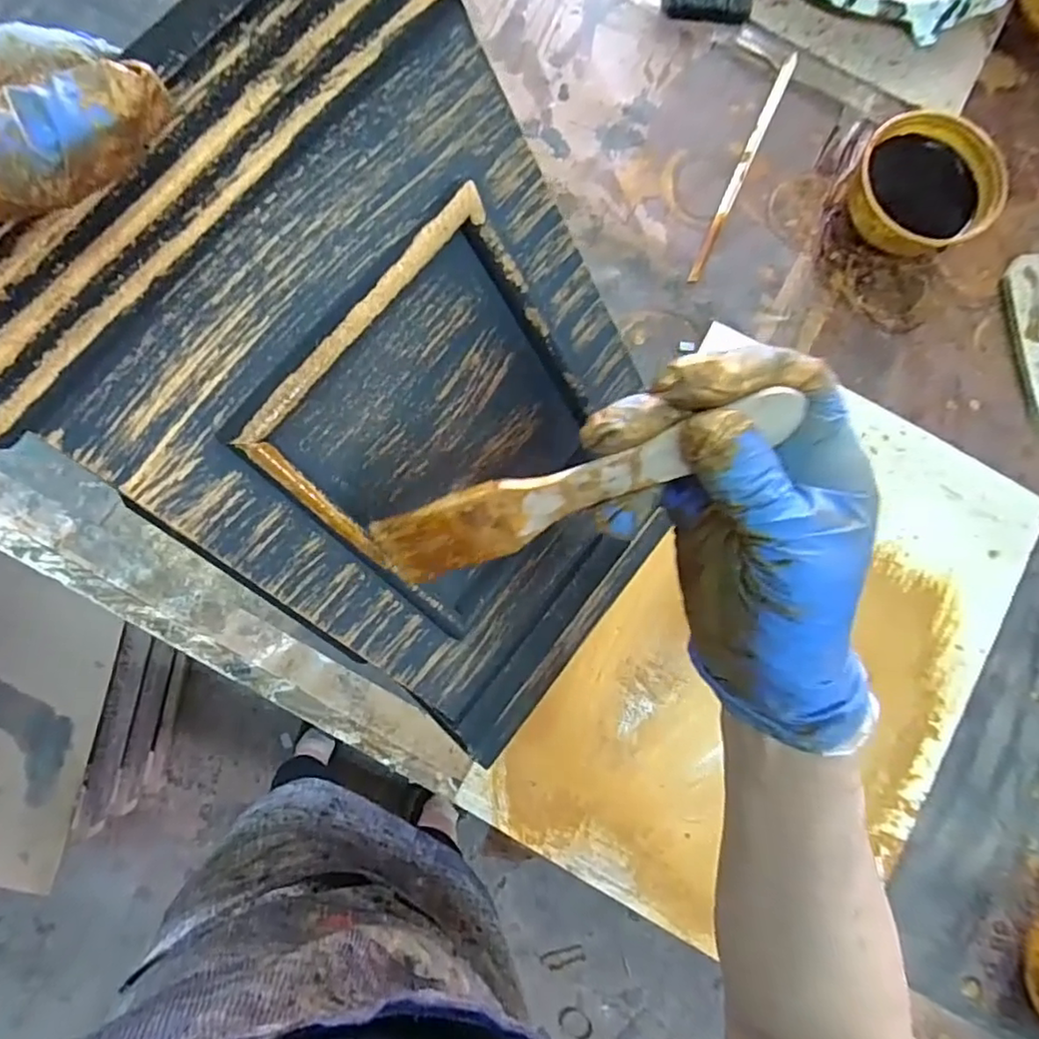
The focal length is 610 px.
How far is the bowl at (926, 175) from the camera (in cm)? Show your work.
Edges: (847, 185), (1009, 185)
Real size ~ 13.8 cm
Size in pixels = 1009 - 847 = 162 px
Distance = focal length * real size / size in pixels = 610 * 13.8 / 162 = 52.0 cm
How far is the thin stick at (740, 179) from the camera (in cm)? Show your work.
Edges: (795, 52), (690, 284)
Real size ~ 22.7 cm
Size in pixels = sqrt((795 - 690)**2 + (284 - 52)**2) = 255 px
Distance = focal length * real size / size in pixels = 610 * 22.7 / 255 = 54.3 cm
